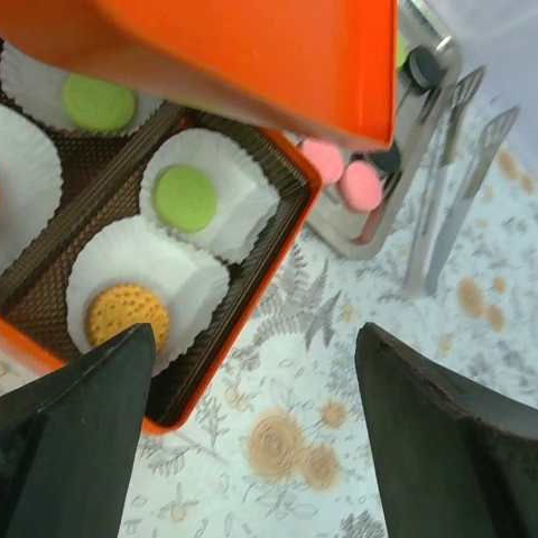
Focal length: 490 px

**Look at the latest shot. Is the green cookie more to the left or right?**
Left

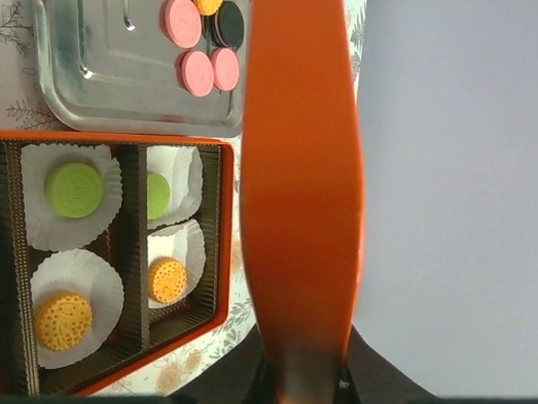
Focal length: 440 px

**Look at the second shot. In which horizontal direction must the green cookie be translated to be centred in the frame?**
Right

